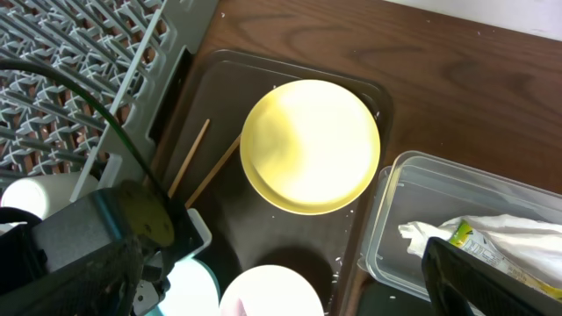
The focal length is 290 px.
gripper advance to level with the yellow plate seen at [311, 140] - 12 inches.
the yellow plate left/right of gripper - Right.
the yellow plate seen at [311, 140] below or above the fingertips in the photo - Above.
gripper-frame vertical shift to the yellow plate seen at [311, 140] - Down by 3 inches.
